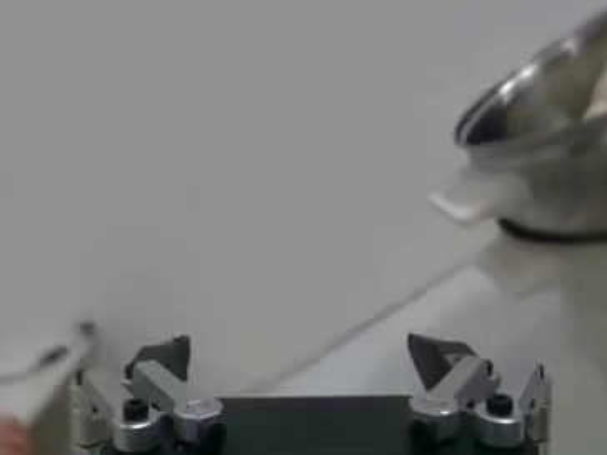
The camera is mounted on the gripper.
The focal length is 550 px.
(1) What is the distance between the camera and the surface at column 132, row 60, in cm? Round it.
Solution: 67 centimeters.
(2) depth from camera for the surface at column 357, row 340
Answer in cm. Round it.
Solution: 74 centimeters.
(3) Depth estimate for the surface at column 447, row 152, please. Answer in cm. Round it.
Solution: 71 centimeters.
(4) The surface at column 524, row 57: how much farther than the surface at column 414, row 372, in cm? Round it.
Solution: 10 centimeters.
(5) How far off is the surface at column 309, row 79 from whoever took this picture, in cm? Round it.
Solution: 69 centimeters.
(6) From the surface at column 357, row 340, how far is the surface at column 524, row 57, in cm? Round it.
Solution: 42 centimeters.
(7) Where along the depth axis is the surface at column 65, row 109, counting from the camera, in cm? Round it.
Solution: 68 centimeters.
